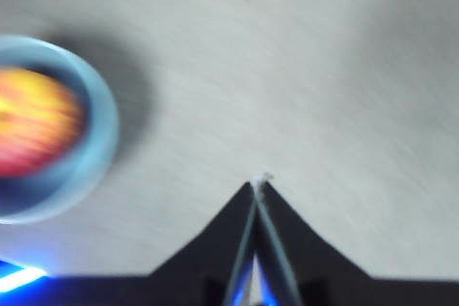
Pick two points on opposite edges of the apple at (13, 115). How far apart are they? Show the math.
Physical size: about 6.9 cm
Edges: (13, 68), (13, 176)
Size in the image = 176 - 68 = 108 px
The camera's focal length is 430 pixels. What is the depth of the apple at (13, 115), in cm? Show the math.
Depth = focal length * physical size / size in the image = 430 * 6.9 / 108 = 27.5 cm
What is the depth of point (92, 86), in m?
0.327
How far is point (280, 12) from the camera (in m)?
0.357
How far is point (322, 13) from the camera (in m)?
0.360
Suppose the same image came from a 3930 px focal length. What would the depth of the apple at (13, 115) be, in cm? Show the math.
Depth = focal length * physical size / size in the image = 3930 * 6.9 / 108 = 251.1 cm
